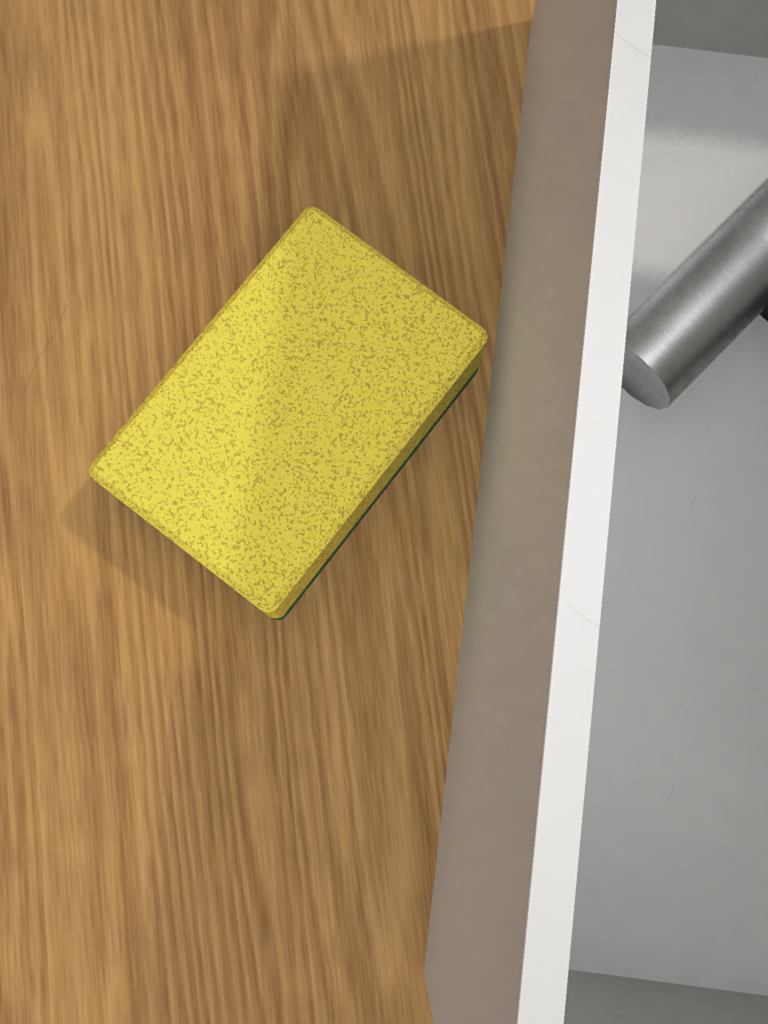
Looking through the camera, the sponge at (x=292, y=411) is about 290 mm away.
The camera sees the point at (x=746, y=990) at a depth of 292 mm.
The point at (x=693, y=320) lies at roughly 298 mm from the camera.
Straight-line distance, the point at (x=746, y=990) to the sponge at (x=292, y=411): 205 mm.
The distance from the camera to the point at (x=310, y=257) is 298 mm.
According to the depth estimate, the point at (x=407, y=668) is 309 mm from the camera.
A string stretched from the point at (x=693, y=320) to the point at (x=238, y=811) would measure 192 mm.
